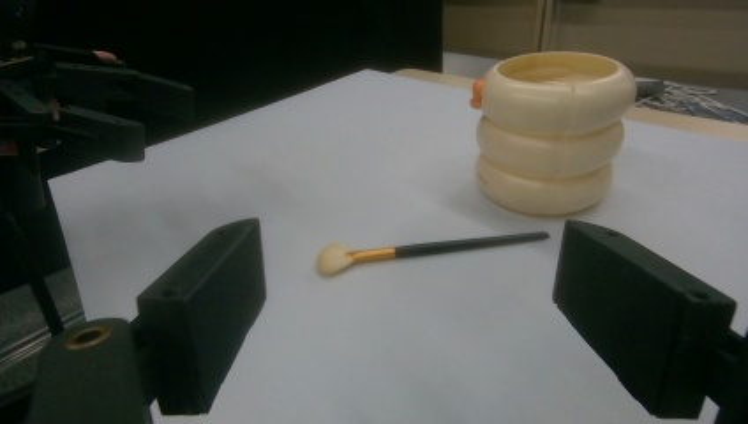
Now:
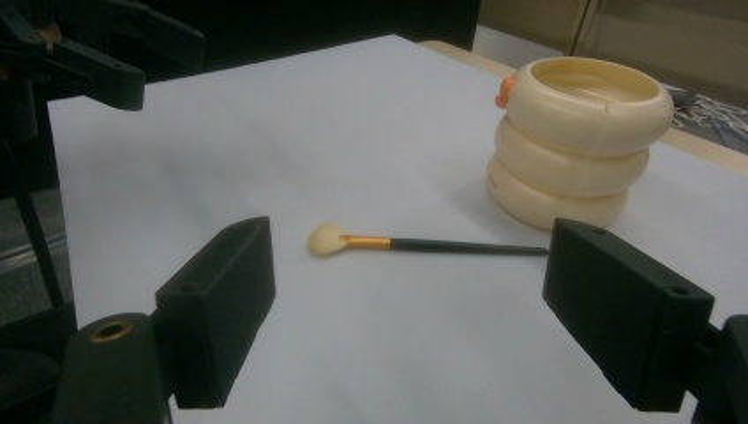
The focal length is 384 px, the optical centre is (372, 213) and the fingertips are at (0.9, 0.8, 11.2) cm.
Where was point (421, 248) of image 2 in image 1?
[425, 252]
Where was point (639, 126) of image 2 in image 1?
[606, 100]
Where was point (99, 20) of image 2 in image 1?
[95, 86]
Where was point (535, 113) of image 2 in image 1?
[509, 107]
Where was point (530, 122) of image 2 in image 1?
[506, 116]
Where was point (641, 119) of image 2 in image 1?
[606, 93]
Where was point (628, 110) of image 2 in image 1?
[593, 87]
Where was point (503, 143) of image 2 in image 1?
[485, 141]
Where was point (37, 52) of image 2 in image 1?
[45, 120]
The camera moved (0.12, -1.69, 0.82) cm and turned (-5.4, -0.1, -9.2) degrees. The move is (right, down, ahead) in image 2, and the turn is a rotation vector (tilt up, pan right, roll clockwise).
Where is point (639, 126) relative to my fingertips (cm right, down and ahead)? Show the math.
Same point in image 1: (606, 100)
Lens distortion: small
Corrected for the turn = (606, 100) rotated by (5.4, 0.1, 9.2) degrees = (632, 100)
Parallax in y = 100 - 126 = -26 px
Pixels from centre = 100 - 213 = -113 px
Depth = (focal length · move down - pixels from centre · move ahead) / parallax = (384 · (-1.69) - (-113) · 0.82) / (-26) = (-648.96 - (-92.66)) / (-26) = -556.3 / (-26) = 21.4 cm
Right of the camera ≈ 15.1 cm
Down from the camera ≈ -4.9 cm
Offset = (right, down, depth) - fingertips = (15.1, -4.9, 21.4) - (0.9, 0.8, 11.2) = (14.2, -5.7, 10.2) cm
Would closing now pinch that exact spot? no
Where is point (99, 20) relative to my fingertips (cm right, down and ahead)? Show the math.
Same point in image 1: (95, 86)
Lens distortion: small
Corrected for the turn = (95, 86) rotated by (5.4, 0.1, 9.2) degrees = (112, 0)
Parallax in y = 0 - 20 = -20 px
Pixels from centre = 0 - 213 = -213 px
Depth = (focal length · move down - pixels from centre · move ahead) / parallax = (384 · (-1.69) - (-213) · 0.82) / (-20) = (-648.96 - (-174.66)) / (-20) = -474.3 / (-20) = 23.7 cm
Right of the camera ≈ -17.0 cm
Down from the camera ≈ -12.0 cm
Offset = (right, down, depth) - fingertips = (-17.0, -12.0, 23.7) - (0.9, 0.8, 11.2) = (-17.9, -12.8, 12.5) cm
Would closing now pinch that exact spot? no
